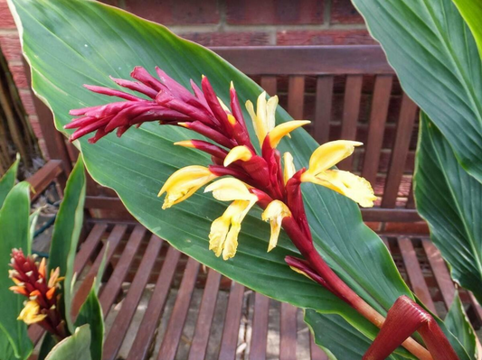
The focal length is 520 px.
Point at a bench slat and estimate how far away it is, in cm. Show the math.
Position in the image: (400, 152)
Opposite edges: (388, 207), (409, 97)
Span in the image = sqrt((409 - 388)^2 + (207 - 97)^2) = 112 px
Actual span ≈ 27.4 cm
Depth = focal length * actual span / span in the image = 520 * 27.4 / 112 = 127.2 cm
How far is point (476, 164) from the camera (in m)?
0.847
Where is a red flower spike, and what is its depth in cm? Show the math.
Position in the image: (37, 293)
Opposite edges: (16, 249), (59, 339)
Span in the image = sqrt((59 - 16)^2 + (339 - 249)^2) = 100 px
Actual span ≈ 17.4 cm
Depth = focal length * actual span / span in the image = 520 * 17.4 / 100 = 90.5 cm
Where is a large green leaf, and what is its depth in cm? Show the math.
Position in the image: (69, 234)
Opposite edges: (69, 327), (80, 156)
Span in the image = sqrt((80 - 69)^2 + (327 - 156)^2) = 171 px
Actual span ≈ 32.2 cm
Depth = focal length * actual span / span in the image = 520 * 32.2 / 171 = 97.9 cm
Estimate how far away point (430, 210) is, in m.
0.952
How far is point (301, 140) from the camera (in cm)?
87.3
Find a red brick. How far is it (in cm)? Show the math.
Position in the image: (325, 37)
Opposite edges: (276, 37), (375, 41)
Span in the image = sqrt((375 - 276)^2 + (41 - 37)^2) = 99 px
Actual span ≈ 23.9 cm
Depth = focal length * actual span / span in the image = 520 * 23.9 / 99 = 125.5 cm
